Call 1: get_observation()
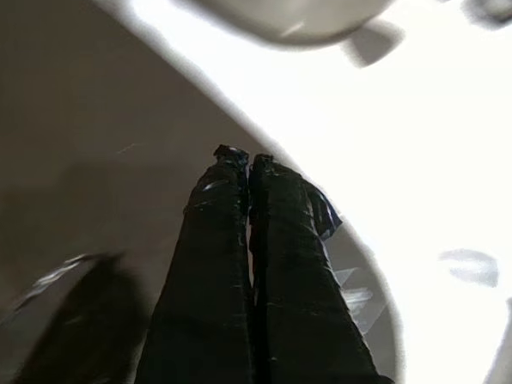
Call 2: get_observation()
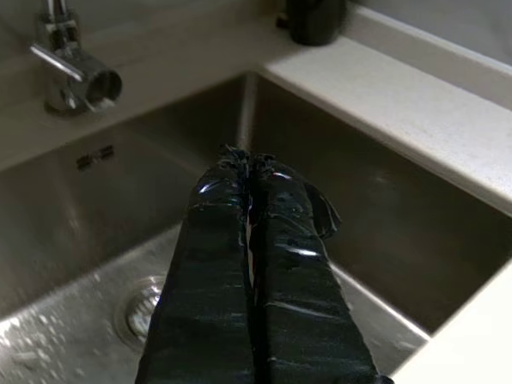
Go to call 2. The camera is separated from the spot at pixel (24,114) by sixty-one centimetres.
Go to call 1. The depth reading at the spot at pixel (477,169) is fifty-eight centimetres.
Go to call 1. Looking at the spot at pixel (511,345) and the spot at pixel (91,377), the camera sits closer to the spot at pixel (91,377).
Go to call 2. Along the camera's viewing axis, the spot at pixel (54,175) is sixty centimetres out.
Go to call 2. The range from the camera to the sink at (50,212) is sixty-one centimetres.
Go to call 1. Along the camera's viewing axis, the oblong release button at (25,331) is eighteen centimetres out.
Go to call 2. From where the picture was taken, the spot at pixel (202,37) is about seventy-eight centimetres away.
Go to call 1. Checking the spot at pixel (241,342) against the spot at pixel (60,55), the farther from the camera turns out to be the spot at pixel (60,55).
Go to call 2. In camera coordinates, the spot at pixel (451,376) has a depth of forty-one centimetres.
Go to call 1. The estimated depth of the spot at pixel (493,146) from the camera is sixty-one centimetres.
